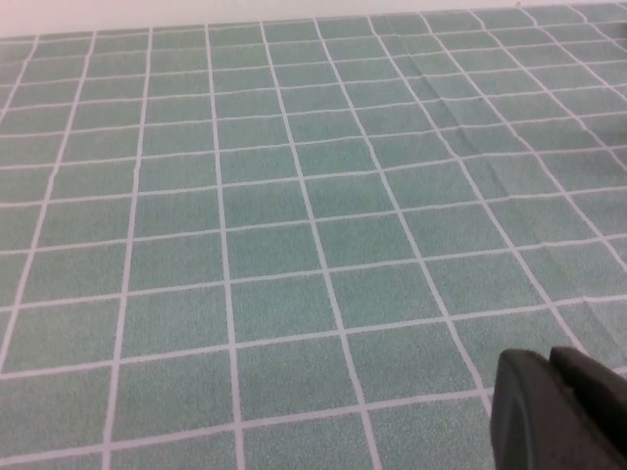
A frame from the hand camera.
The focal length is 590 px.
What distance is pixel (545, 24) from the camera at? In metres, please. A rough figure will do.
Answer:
0.55 m.
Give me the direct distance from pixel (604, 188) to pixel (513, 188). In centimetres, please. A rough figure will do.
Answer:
5 cm.
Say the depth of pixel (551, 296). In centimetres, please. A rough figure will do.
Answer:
28 cm.
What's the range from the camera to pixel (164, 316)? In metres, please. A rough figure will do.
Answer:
0.28 m.
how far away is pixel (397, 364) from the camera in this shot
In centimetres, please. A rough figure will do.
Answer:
26 cm.
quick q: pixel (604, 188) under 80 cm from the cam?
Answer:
Yes.
